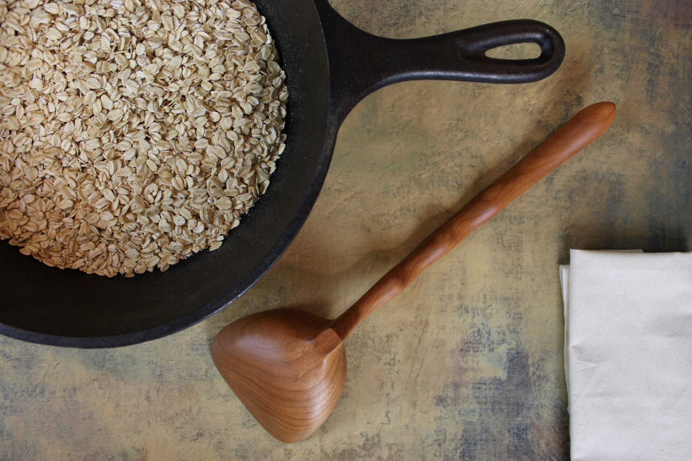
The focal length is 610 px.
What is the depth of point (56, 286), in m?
0.331
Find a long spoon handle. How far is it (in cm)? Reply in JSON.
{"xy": [475, 216], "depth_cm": 36.0}
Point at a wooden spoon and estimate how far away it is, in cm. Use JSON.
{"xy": [314, 346], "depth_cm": 34.6}
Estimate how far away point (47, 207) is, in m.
0.329
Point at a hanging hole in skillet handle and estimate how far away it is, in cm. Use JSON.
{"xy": [515, 51], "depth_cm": 37.6}
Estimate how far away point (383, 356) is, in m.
0.385
